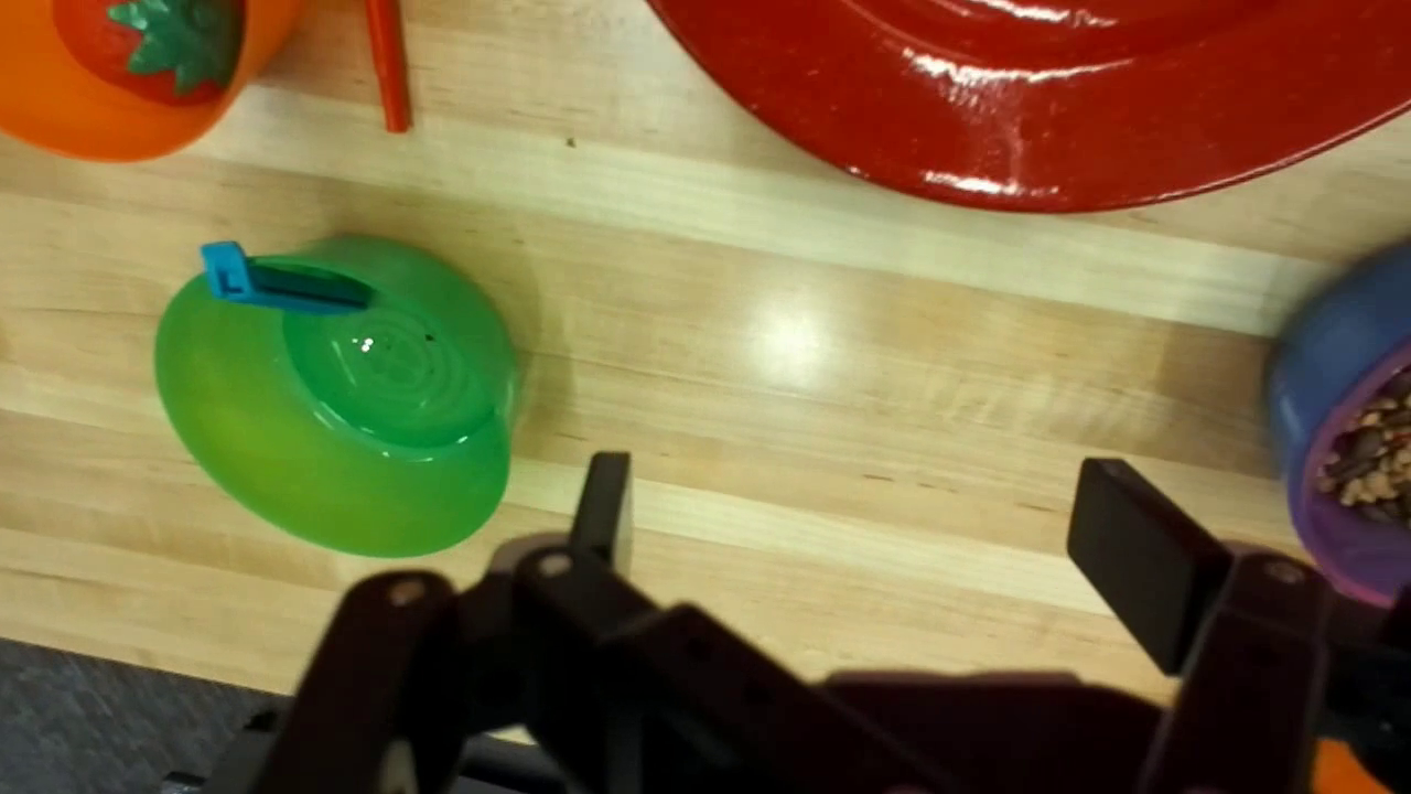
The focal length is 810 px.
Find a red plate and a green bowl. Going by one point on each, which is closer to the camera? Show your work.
Red plate: pixel (1025, 156), depth: about 21.7 cm
Green bowl: pixel (321, 475), depth: about 31.5 cm
Compare the depths: 21.7 < 31.5
Answer: red plate
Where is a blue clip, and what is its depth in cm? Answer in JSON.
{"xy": [277, 288], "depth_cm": 24.5}
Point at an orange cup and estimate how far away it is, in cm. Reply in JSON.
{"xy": [111, 132], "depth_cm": 24.0}
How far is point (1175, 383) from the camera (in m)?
0.27
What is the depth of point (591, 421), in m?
0.32
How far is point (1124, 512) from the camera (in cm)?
14.0
